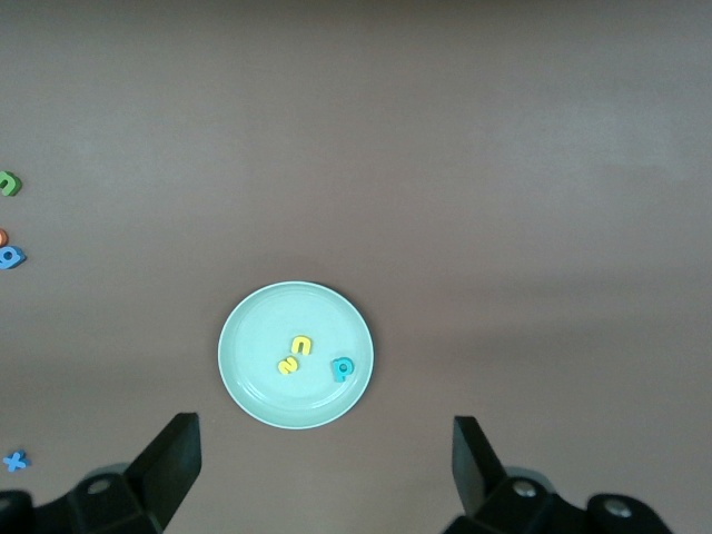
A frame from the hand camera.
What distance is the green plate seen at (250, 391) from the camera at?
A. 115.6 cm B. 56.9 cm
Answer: B
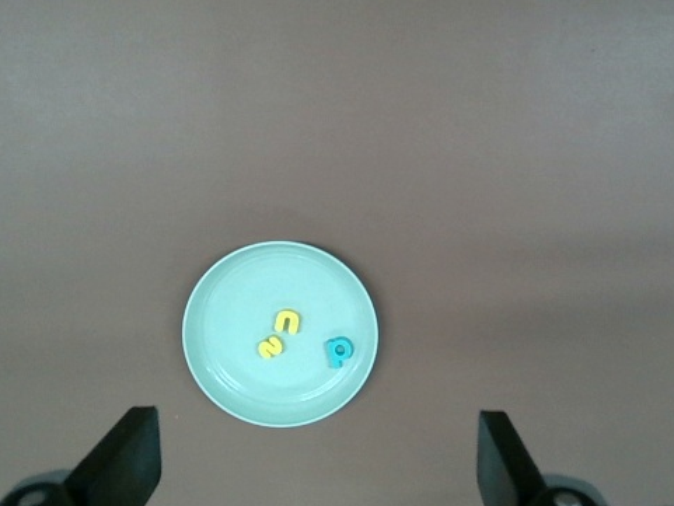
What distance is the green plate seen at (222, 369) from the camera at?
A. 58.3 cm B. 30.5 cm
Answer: A
